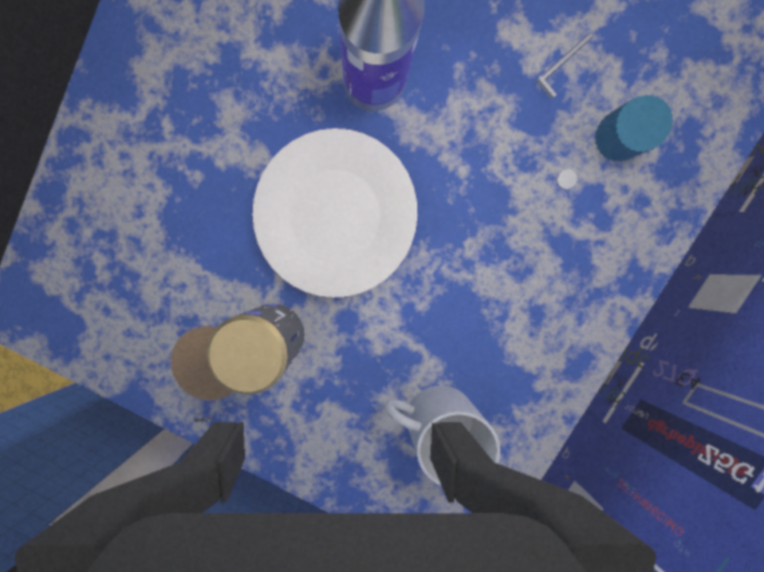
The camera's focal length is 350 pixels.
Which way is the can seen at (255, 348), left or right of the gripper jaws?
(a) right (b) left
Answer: (b)
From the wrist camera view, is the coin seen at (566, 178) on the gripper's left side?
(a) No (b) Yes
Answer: (a)
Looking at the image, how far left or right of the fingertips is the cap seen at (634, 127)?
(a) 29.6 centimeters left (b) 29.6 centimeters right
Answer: (b)
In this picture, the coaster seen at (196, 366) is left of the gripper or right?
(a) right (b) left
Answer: (b)
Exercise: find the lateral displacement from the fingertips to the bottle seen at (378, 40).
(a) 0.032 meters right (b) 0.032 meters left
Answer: (a)
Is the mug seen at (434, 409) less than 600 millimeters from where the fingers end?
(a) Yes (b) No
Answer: (a)
